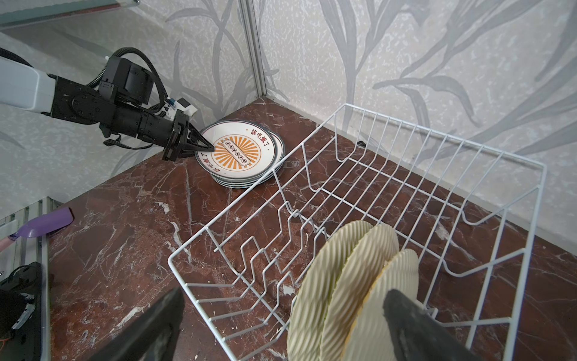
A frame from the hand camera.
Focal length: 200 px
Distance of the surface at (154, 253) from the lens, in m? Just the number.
0.408

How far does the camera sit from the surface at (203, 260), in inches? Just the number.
15.3

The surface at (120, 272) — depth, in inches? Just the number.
15.4

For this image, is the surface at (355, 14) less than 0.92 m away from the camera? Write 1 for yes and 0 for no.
1

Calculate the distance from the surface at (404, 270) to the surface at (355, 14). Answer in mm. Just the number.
474

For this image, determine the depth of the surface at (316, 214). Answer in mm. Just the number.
421

